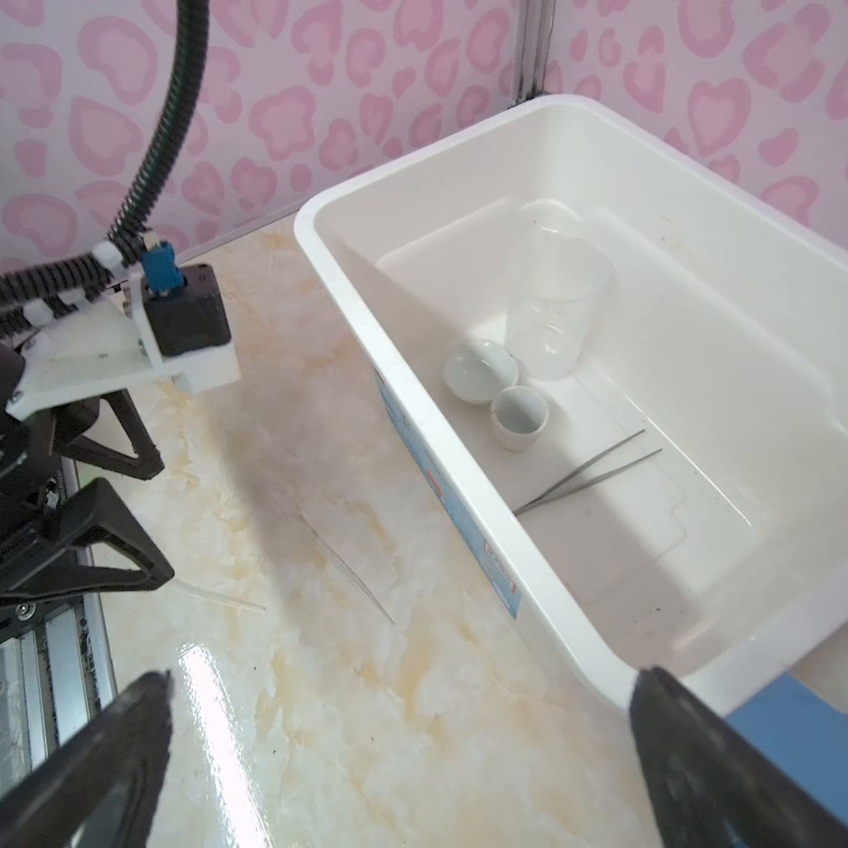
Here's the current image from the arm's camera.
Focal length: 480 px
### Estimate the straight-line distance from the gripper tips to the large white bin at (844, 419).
I'd put it at 30.6 cm.

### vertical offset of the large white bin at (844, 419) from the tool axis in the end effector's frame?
Move 2.9 cm down.

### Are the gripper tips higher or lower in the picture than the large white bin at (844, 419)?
In the picture, the gripper tips appear lower than the large white bin at (844, 419).

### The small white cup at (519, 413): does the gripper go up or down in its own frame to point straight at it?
It's down.

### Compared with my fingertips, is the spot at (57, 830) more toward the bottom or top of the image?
The spot at (57, 830) is closer to the bottom edge than the fingertips.

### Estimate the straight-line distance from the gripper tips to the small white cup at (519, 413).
I'd put it at 31.9 cm.

